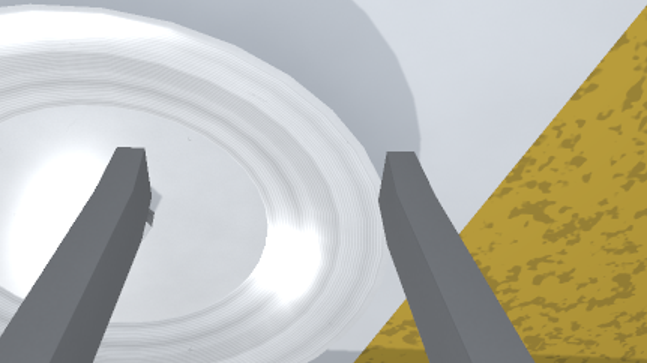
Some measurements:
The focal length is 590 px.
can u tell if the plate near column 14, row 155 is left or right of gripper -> Going by the photo, left.
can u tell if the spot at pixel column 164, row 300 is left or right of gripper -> Going by the photo, left.
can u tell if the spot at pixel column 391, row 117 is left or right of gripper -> Going by the photo, right.
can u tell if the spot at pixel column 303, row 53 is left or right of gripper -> Going by the photo, right.
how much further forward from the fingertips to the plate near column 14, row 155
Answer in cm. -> Roughly 5.8 cm.
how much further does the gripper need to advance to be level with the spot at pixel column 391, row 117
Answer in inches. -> Approximately 2.7 in.
